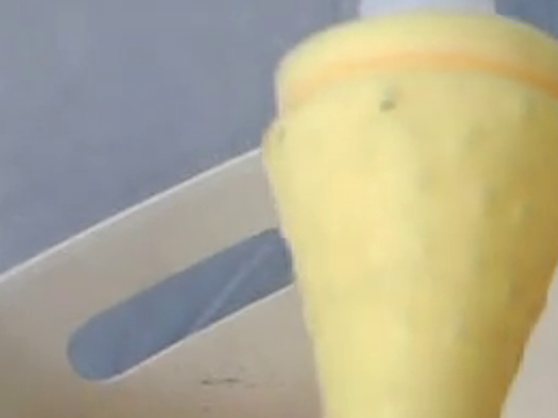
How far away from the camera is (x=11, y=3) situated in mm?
399

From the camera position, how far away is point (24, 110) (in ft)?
1.398

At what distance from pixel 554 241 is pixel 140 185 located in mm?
366

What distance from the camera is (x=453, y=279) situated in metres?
0.104

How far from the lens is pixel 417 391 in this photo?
103 millimetres

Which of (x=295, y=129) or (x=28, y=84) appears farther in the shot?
(x=28, y=84)

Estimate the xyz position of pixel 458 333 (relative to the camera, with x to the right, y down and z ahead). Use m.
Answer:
(0.018, 0.012, 0.104)

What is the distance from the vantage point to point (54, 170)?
447 millimetres

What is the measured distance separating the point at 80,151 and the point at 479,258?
357mm

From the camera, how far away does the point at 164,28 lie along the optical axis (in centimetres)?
43.1

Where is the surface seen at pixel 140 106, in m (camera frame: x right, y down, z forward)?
(-0.056, -0.042, 0.444)

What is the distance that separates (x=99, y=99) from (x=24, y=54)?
0.036 meters

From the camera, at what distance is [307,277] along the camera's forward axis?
0.113 metres

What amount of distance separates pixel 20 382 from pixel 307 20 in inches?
8.64

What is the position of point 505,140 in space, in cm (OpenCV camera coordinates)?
(2.3, -0.7, 10.6)

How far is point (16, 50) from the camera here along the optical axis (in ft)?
1.347

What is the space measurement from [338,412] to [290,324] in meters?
0.224

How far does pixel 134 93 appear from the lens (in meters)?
0.441
